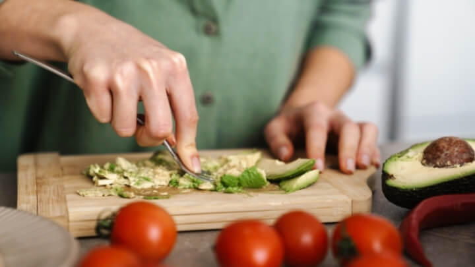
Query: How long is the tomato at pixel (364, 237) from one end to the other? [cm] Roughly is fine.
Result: Approximately 5 cm.
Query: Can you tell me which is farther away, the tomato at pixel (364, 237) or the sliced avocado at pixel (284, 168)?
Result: The sliced avocado.
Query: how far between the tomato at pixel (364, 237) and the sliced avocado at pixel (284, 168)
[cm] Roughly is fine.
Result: Approximately 22 cm.
